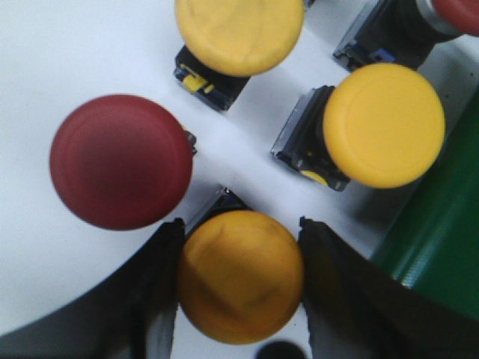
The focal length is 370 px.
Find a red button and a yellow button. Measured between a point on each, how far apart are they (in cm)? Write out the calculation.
Red button: pixel (122, 156), depth ≈ 10.1 cm
Yellow button: pixel (385, 125), depth ≈ 11.1 cm
Difference across the image ≈ 7.7 cm
Depth difference = 11.1 - 10.1 = 1.0 cm
Total distance = √(difference across the image² + depth difference²) = √(7.7² + 1.0²) = 7.8 cm
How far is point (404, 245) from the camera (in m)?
0.12
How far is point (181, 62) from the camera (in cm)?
14.3
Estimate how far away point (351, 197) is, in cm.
18.9
